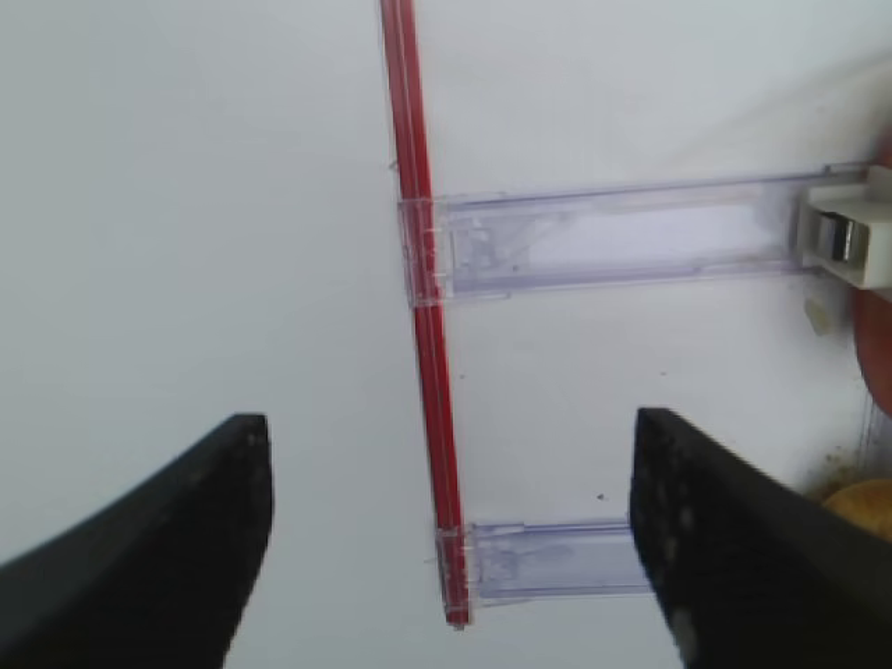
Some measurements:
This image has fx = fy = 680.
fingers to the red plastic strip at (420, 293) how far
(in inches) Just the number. 5.2
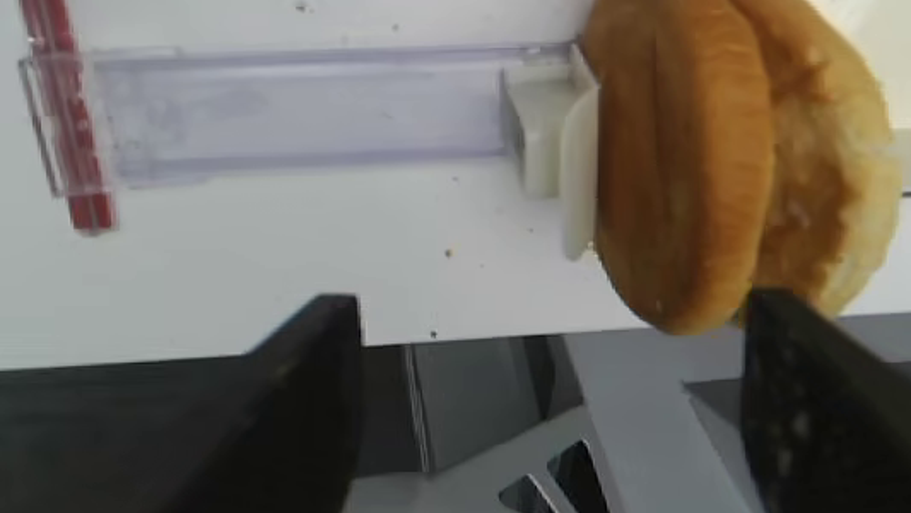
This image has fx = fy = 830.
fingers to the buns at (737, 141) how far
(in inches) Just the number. 2.2
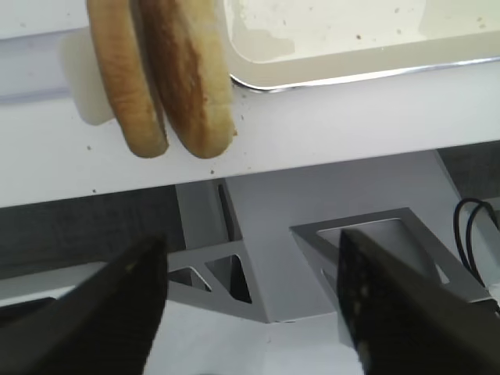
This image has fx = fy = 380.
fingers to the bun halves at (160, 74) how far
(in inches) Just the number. 4.0
